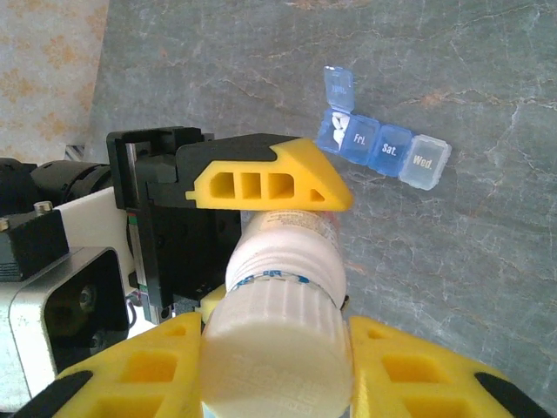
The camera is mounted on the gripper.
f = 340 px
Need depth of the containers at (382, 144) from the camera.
28.6 cm

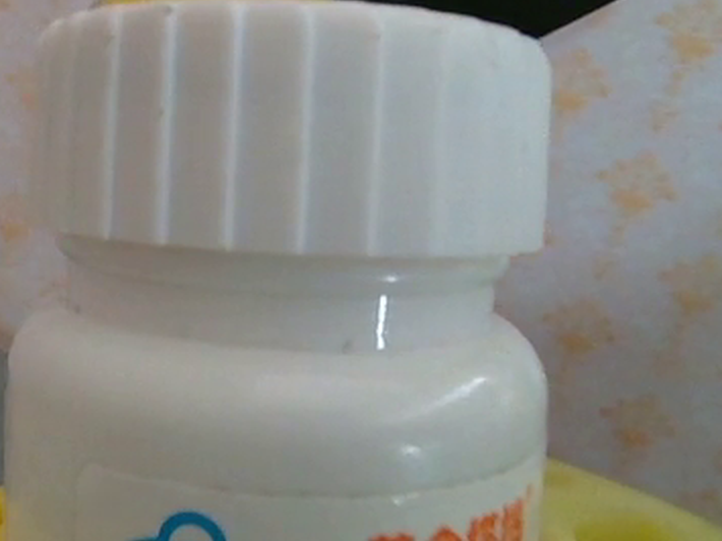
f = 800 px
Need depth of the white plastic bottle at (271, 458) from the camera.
4.7 cm

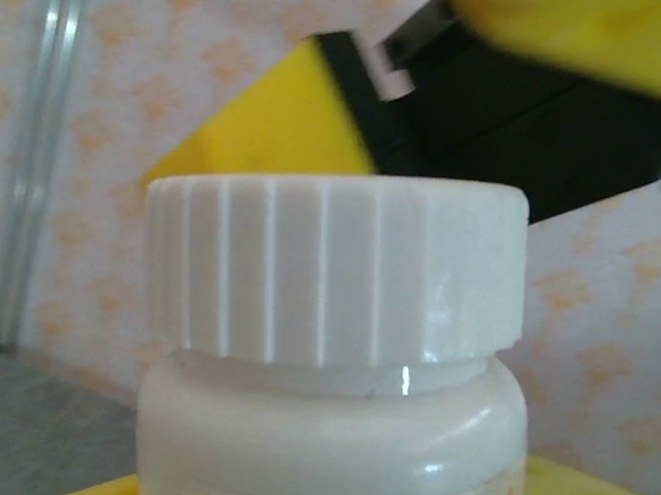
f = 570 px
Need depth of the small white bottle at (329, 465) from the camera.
4.7 cm

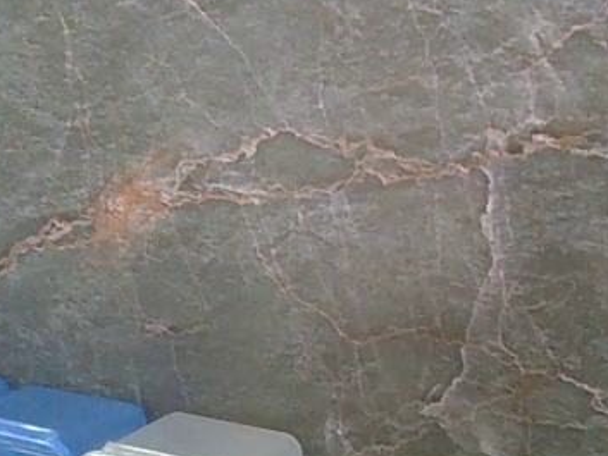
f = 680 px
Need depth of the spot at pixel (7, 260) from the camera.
13.1 cm

